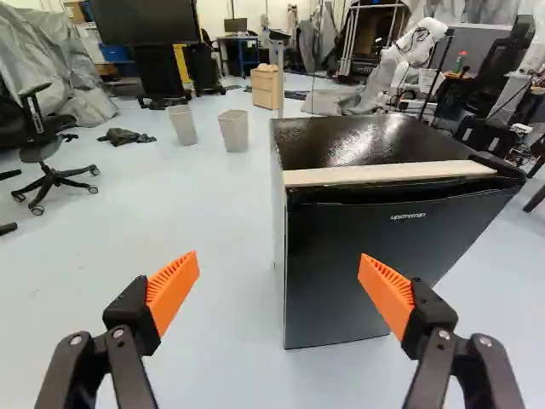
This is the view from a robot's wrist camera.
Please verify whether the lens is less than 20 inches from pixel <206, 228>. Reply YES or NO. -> NO.
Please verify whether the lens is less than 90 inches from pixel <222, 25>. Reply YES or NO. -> NO.
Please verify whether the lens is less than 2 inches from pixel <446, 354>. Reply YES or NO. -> NO.
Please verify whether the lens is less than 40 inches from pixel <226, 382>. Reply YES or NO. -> YES.
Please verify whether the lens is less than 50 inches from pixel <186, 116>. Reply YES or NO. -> NO.
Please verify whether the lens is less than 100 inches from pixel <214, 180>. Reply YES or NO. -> YES.
